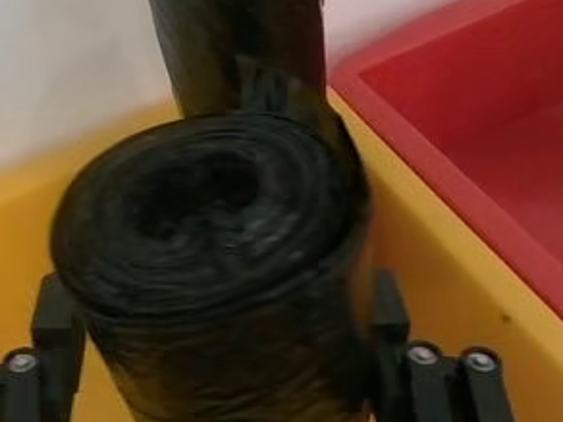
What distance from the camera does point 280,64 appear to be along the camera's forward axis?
0.620ft

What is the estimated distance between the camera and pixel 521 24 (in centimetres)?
33.0

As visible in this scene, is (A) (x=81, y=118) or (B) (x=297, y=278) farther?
(A) (x=81, y=118)

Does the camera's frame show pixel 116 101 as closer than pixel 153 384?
No

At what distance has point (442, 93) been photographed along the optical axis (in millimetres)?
332

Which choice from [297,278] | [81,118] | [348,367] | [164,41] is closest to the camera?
[297,278]

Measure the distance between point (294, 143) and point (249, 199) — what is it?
1.5 cm

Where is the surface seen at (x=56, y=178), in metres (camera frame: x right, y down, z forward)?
(-0.087, -0.013, 0.285)

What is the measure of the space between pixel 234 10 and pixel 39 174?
141mm

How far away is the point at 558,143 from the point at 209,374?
26.2 cm

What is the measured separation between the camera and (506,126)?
362 mm

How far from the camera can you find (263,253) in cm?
12.9

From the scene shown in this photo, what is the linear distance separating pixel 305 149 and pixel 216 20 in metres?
0.050

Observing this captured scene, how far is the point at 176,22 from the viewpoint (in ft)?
0.600

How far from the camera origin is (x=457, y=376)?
15.5 centimetres

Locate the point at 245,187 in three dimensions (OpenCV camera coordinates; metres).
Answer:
(-0.007, -0.004, 0.141)

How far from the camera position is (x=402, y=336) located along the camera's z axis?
166mm

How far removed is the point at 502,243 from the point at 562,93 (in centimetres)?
16.4

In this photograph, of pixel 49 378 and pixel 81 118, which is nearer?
pixel 49 378

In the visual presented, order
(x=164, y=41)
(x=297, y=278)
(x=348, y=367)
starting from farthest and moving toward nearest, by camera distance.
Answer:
(x=164, y=41)
(x=348, y=367)
(x=297, y=278)

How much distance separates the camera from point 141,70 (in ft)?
0.958

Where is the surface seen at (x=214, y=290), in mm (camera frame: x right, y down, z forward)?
(-11, 13, 126)

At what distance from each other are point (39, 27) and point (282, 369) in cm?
17.5
